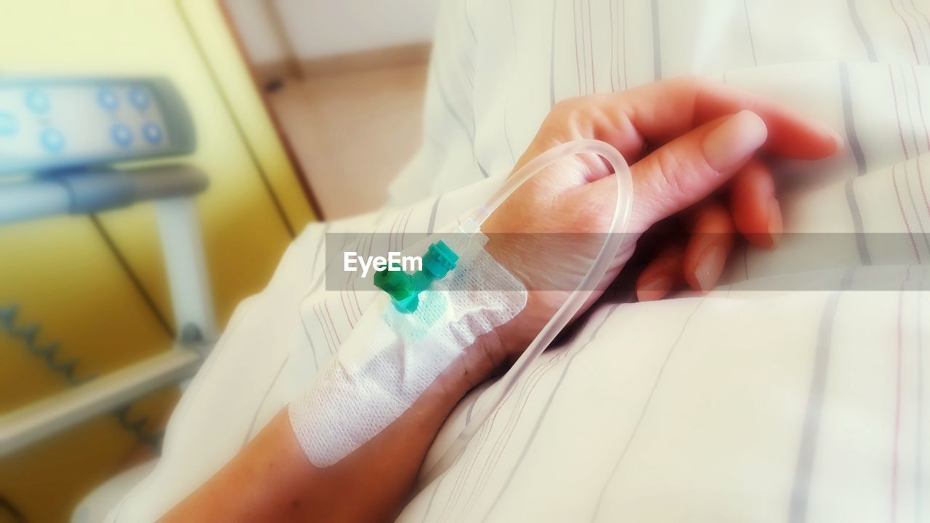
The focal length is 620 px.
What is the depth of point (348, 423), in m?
0.247
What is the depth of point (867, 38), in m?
0.265
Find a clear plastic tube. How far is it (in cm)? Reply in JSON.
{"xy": [569, 301], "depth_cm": 25.0}
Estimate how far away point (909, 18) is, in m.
0.264
